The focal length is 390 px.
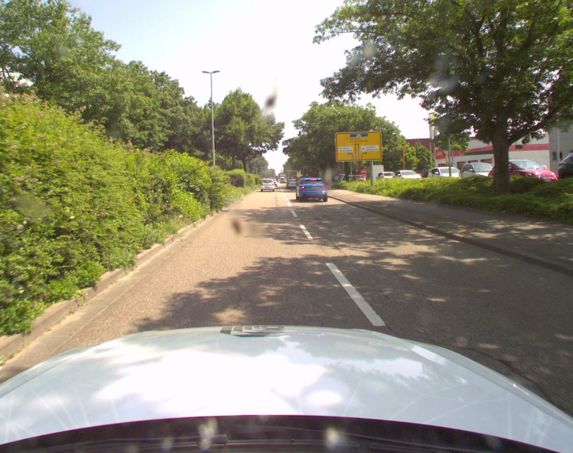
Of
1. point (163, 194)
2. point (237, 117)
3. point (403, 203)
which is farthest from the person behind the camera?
point (237, 117)

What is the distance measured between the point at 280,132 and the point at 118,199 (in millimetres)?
56052

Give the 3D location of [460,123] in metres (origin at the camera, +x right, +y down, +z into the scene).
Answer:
(7.00, -4.21, 16.44)

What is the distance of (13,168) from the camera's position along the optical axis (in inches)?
146

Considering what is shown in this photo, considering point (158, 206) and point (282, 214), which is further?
point (282, 214)

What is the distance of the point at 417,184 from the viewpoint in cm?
2385

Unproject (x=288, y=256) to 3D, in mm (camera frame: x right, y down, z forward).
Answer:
(-10, 558, 7971)

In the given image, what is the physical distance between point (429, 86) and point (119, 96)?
64.8 ft

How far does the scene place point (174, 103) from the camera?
4696 cm

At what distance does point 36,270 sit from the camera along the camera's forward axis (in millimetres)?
3795

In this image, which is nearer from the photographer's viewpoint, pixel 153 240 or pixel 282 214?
pixel 153 240

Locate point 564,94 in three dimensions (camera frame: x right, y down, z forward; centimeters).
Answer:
(891, -428, 1328)

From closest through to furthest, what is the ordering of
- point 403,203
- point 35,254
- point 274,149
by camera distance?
point 35,254
point 403,203
point 274,149

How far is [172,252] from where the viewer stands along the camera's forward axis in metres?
8.20

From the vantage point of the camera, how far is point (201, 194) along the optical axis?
15.6 metres

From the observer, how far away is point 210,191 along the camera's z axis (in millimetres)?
15991

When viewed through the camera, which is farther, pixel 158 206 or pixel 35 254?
pixel 158 206

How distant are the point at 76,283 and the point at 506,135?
16.0 m

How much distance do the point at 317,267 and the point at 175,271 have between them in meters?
2.43

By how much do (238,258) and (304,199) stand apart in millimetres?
17615

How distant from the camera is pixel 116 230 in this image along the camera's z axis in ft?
20.3

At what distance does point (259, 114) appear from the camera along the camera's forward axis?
4724 centimetres

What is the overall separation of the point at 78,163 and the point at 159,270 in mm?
2222
